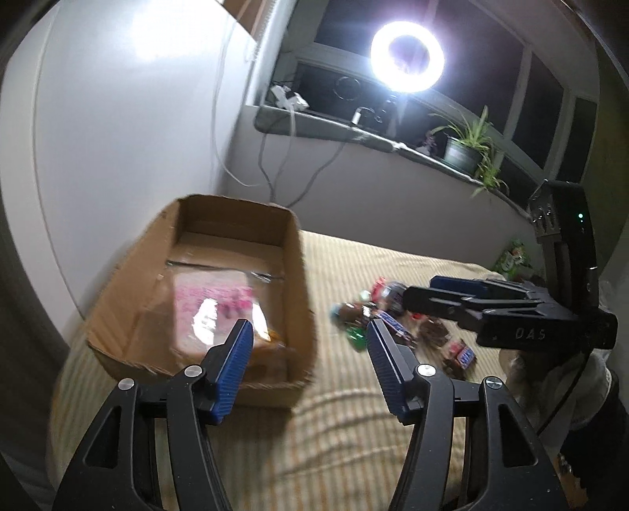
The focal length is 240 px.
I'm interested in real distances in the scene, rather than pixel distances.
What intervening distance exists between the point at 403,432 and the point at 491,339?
0.142 metres

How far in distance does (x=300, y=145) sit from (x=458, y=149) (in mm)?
577

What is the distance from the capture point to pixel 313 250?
15.34 inches

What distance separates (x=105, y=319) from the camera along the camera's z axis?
0.138 m

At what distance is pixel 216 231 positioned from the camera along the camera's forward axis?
34.4 cm

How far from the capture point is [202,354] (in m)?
0.158

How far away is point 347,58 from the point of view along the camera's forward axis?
1.021 metres

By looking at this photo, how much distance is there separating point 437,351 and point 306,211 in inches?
23.51

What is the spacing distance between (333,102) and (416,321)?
4.595 feet

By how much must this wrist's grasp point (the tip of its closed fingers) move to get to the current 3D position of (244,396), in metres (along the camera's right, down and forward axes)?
(-0.044, 0.056, 0.010)

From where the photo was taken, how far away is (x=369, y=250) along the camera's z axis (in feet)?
1.438

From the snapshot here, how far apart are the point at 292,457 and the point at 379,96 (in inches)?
64.03

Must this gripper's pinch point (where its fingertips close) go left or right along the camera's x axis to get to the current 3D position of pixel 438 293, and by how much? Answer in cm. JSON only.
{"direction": "right", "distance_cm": 8.6}

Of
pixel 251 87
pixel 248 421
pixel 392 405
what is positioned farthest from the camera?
pixel 251 87

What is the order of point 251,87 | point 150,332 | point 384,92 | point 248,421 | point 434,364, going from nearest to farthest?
point 248,421, point 150,332, point 434,364, point 251,87, point 384,92

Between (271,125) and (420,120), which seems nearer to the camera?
(271,125)

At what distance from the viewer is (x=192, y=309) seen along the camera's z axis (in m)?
0.186

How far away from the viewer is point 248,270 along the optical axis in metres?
0.300

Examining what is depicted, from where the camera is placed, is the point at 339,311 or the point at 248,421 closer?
the point at 248,421

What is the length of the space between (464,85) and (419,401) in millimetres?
1884

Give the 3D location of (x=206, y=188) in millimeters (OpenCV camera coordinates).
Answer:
(-250, -177, 532)

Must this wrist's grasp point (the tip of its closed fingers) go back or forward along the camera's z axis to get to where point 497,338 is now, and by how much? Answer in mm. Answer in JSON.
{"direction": "back", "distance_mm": 37}

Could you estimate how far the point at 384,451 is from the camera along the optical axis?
154mm

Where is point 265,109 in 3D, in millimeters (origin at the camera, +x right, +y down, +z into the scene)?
(-125, -430, 583)

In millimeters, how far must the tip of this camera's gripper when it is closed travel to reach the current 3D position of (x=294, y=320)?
98

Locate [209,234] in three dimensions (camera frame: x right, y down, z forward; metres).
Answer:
(-0.152, -0.040, 0.342)
